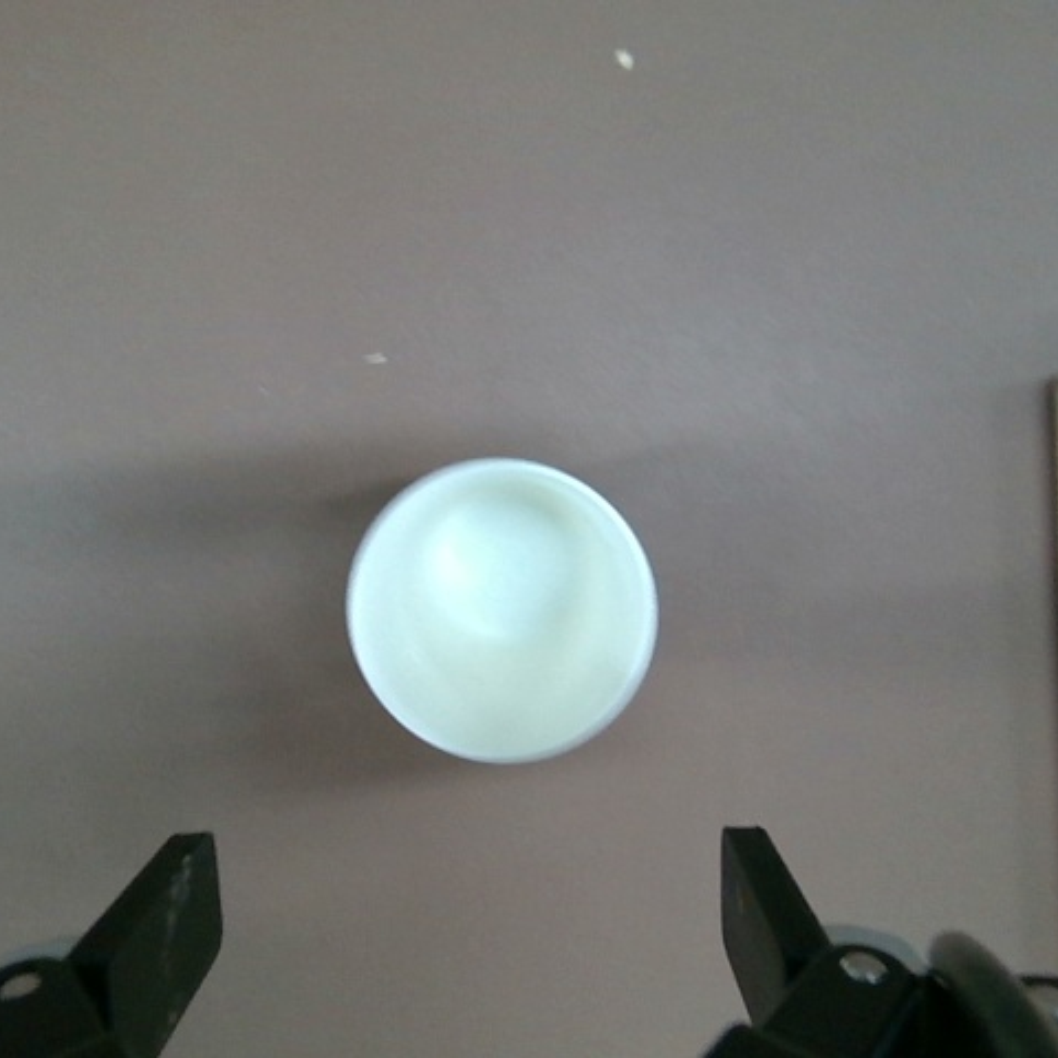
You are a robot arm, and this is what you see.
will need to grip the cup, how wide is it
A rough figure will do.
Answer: 74 millimetres
